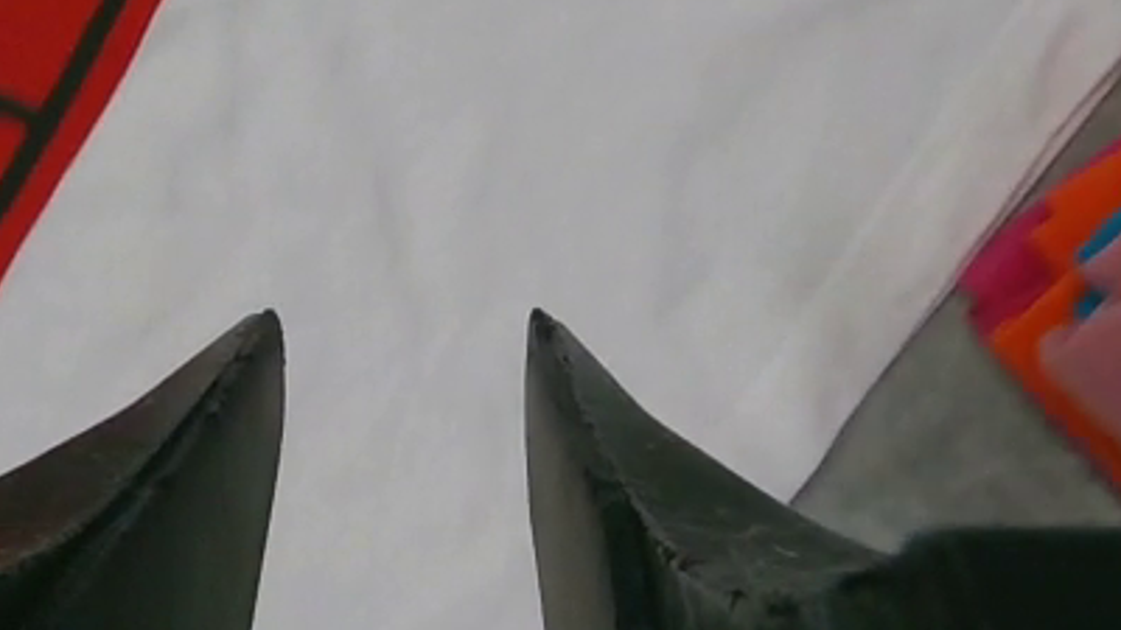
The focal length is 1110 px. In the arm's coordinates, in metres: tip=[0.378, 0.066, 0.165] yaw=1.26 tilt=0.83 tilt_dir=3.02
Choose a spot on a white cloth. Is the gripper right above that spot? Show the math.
White cloth: at (581, 9)
Spot straight below the gripper: (542, 238)
Error right in the image ~ 0.010 m
Error up in the image ~ 0.061 m
Image right, in the arm's axes = (cos(yaw), sin(yaw)) = (cos(1.26), sin(1.26)) = (0.306, 0.952)
Image up, in the arm's axes = (-sin(yaw), cos(yaw)) = (-0.952, 0.306)
Move = error right * image right + error up * image up = 0.010 * (0.306, 0.952) + 0.061 * (-0.952, 0.306) = (-0.055, 0.028) m
Goal = tip + move = (0.378, 0.066) + (-0.055, 0.028) = (0.323, 0.094) m
Length of the move = sqrt((-0.055)**2 + 0.028**2) = 0.062 m
Lined up (within 0.02 m)? 0.062 >= 0.02, so no
